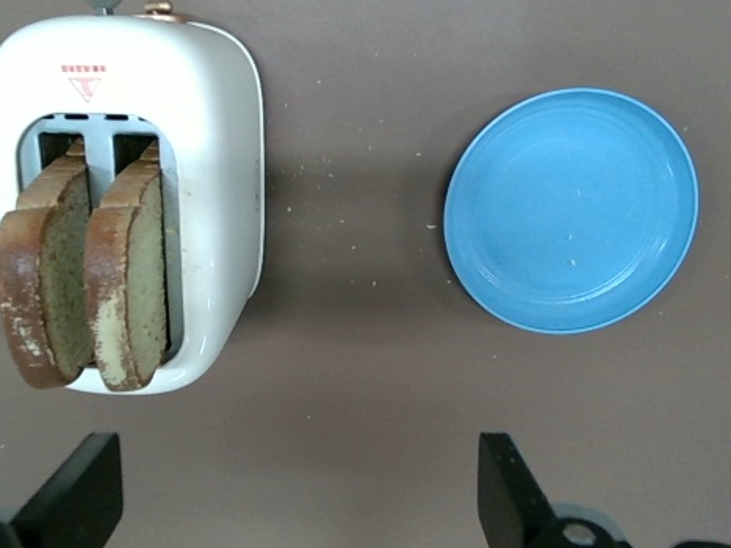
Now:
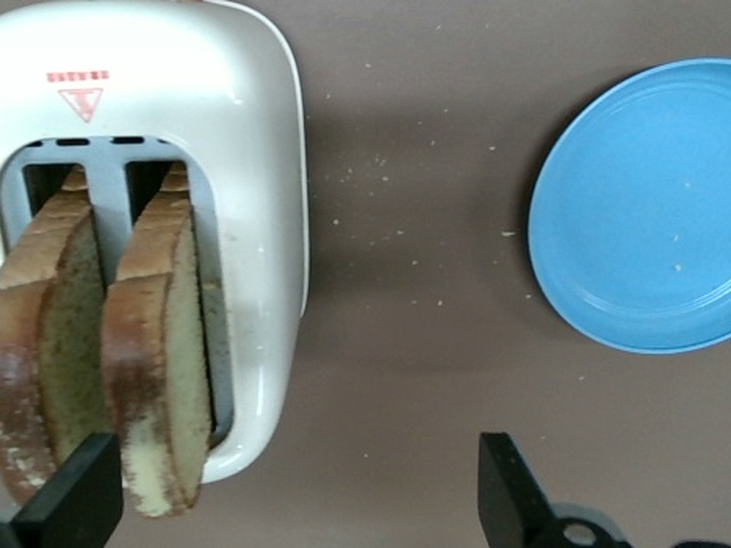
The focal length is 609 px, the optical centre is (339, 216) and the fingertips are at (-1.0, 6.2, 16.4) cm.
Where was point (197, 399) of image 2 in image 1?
[154, 314]
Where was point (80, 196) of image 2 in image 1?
[79, 159]
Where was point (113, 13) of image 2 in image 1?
[112, 25]
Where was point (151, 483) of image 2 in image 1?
[112, 351]
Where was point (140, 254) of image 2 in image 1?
[117, 193]
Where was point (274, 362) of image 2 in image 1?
[219, 298]
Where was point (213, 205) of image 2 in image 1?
[175, 168]
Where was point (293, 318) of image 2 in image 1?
[242, 273]
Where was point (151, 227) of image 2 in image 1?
[127, 178]
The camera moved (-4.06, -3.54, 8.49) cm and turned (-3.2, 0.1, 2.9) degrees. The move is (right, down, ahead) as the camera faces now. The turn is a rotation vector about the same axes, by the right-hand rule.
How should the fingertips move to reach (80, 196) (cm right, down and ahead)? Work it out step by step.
Same point in image 1: (79, 159)
Lens distortion: small
Corrected for the turn = (79, 159) rotated by (3.2, -0.1, -2.9) degrees = (73, 138)
Parallax in y = 138 - 196 = -58 px
Pixels from centre = 138 - 216 = -78 px
Depth = (focal length * move down - pixels from centre * move ahead) / parallax = (609 * (-3.54) - (-78) * 8.49) / (-58) = (-2155.86 - (-662.22)) / (-58) = -1493.64 / (-58) = 25.8 cm
Right of the camera = (x - centre x) * depth / focal length = (80 - 339) * 25.8 / 609 = -11.0 cm
Down from the camera = (y - centre y) * depth / focal length = (196 - 216) * 25.8 / 609 = -0.8 cm
From the fingertips = (right, down, depth) - fingertips = (-11.0, -0.8, 25.8) - (-1.0, 6.2, 16.4) = (-10.0, -7.0, 9.4) cm
Is that point where the fingertips would close? no
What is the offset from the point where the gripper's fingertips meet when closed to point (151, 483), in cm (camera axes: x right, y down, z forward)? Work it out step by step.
Same point in image 1: (112, 351)
Lens distortion: small
Corrected for the turn = (112, 351) rotated by (3.2, -0.1, -2.9) degrees = (120, 327)
Parallax in y = 327 - 483 = -156 px
Pixels from centre = 327 - 216 = 111 px
Depth = (focal length * move down - pixels from centre * move ahead) / parallax = (609 * (-3.54) - 111 * 8.49) / (-156) = (-2155.86 - 942.39) / (-156) = -3098.25 / (-156) = 19.9 cm
Right of the camera = (x - centre x) * depth / focal length = (151 - 339) * 19.9 / 609 = -6.1 cm
Down from the camera = (y - centre y) * depth / focal length = (483 - 216) * 19.9 / 609 = 8.7 cm
From the fingertips = (right, down, depth) - fingertips = (-6.1, 8.7, 19.9) - (-1.0, 6.2, 16.4) = (-5.1, 2.5, 3.5) cm
Is that point where the fingertips would close? no
